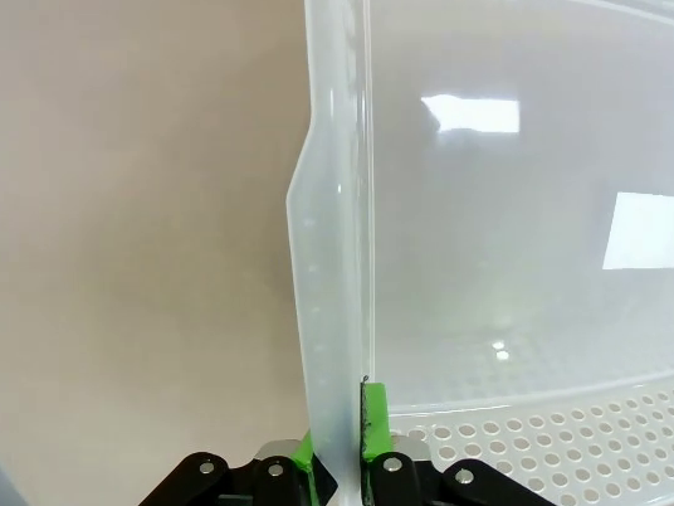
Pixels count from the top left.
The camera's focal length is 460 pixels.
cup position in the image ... cup not found
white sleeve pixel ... not visible
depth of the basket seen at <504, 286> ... 19cm
